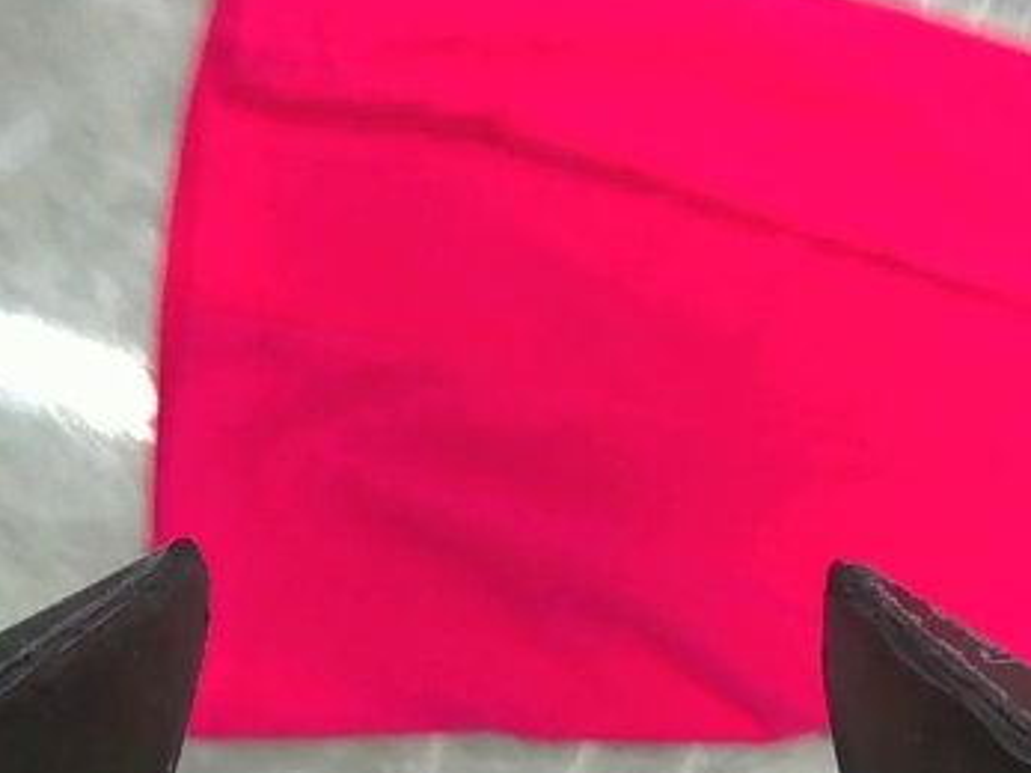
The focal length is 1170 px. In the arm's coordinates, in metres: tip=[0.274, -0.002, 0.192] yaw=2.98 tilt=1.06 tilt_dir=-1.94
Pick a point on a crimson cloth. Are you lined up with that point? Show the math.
Crimson cloth: at (625, 280)
Going straight down, the gripper lands at: (315, 597)
Error right in the image ≈ 0.090 m
Error up in the image ≈ 0.098 m
Image right, in the arm's axes = (cos(yaw), sin(yaw)) = (cos(2.98), sin(2.98)) = (-0.987, 0.161)
Image up, in the arm's axes = (-sin(yaw), cos(yaw)) = (-0.161, -0.987)
Move = error right * image right + error up * image up = 0.090 * (-0.987, 0.161) + 0.098 * (-0.161, -0.987) = (-0.105, -0.082) m
New position = tip + move = (0.274, -0.002) + (-0.105, -0.082) = (0.169, -0.084) m
Distance to move = sqrt((-0.105)^2 + (-0.082)^2) = 0.133 m
Lined up (within 0.02 m)? 0.133 >= 0.02, so no
